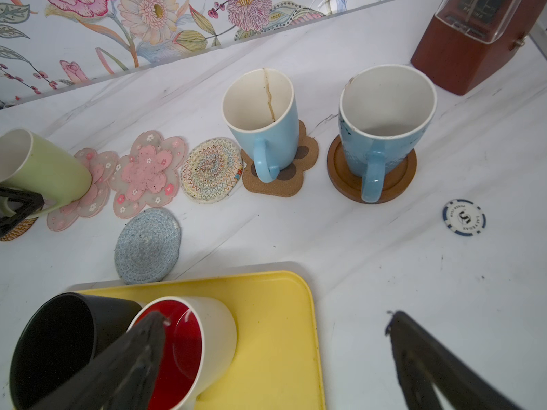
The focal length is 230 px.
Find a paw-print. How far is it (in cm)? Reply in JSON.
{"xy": [304, 167], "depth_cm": 32.4}
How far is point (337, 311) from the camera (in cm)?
25.4
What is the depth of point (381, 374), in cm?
22.6
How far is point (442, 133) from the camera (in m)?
0.302
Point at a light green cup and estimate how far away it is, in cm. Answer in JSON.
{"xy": [43, 171], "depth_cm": 33.2}
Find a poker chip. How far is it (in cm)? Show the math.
Pixel: (464, 217)
Endpoints: (453, 232), (473, 203)
Apparent size = √((473 − 453)² + (232 − 203)²) = 35 px
Real size ≈ 4.0 cm
Distance from the camera = focal length × real size / apparent size = 230 × 4.0 / 35 = 26.3 cm
